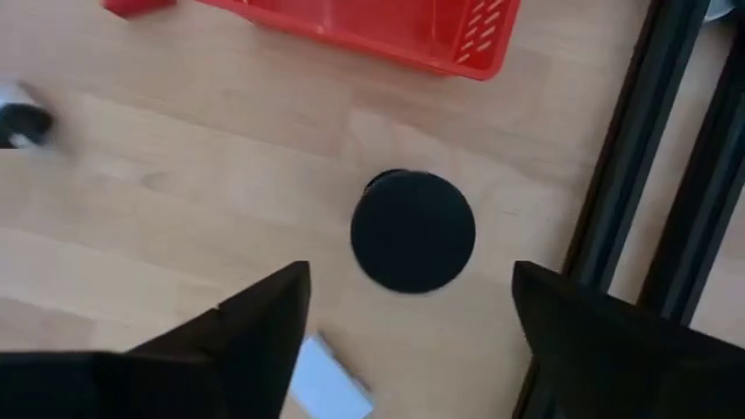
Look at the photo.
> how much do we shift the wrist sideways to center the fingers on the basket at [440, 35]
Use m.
right by 0.029 m
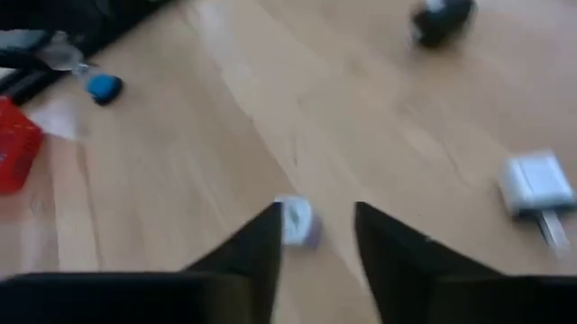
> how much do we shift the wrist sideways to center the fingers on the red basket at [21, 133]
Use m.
left by 0.346 m
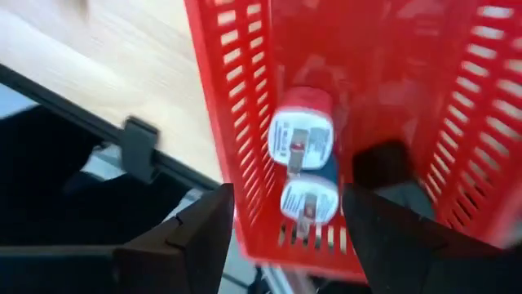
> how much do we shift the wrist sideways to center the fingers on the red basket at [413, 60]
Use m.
right by 0.061 m
